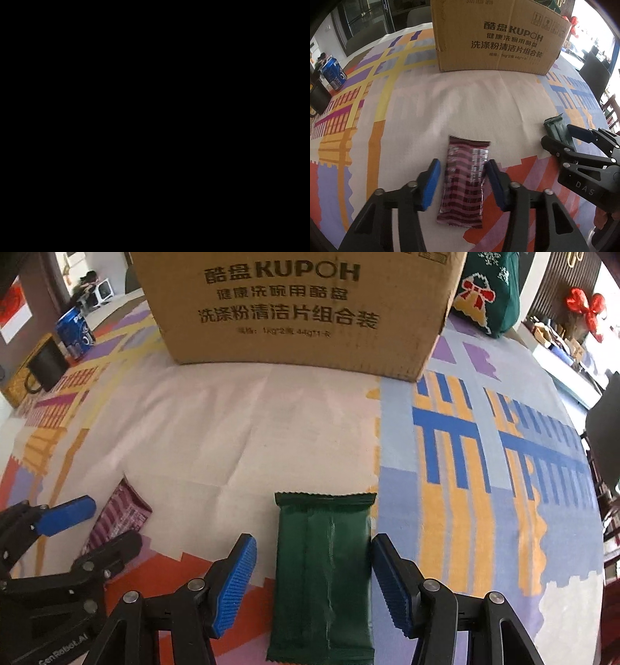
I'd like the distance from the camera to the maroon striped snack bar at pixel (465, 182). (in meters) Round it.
About 0.11m from the camera.
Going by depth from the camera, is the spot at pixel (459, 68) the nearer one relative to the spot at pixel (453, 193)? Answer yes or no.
No.
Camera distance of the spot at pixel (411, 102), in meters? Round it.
0.16m, roughly.
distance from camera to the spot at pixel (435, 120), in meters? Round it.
The spot at pixel (435, 120) sits about 0.14m away.
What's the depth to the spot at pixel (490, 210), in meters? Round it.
Close to 0.10m.
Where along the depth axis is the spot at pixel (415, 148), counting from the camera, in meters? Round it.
Maybe 0.13m.
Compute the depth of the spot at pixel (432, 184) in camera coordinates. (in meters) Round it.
Its depth is about 0.09m.
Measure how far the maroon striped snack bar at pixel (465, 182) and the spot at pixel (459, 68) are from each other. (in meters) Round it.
Somewhere around 0.17m.
